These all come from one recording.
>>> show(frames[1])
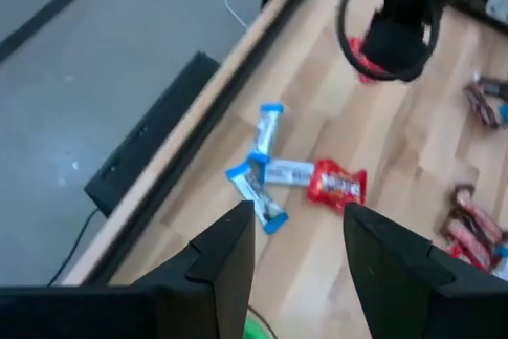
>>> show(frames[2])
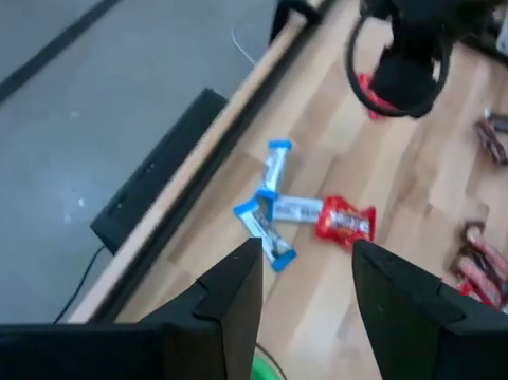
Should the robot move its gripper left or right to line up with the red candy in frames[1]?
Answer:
right
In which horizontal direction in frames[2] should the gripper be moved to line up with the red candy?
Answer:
right
